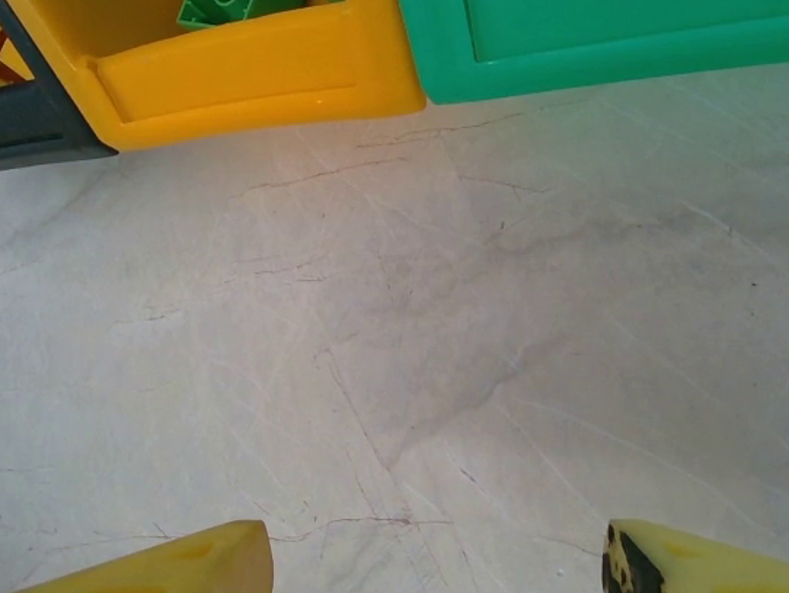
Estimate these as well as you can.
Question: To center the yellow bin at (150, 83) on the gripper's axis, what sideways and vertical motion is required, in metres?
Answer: left: 0.088 / up: 0.064

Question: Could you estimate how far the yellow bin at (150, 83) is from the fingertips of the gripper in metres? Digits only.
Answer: 0.166

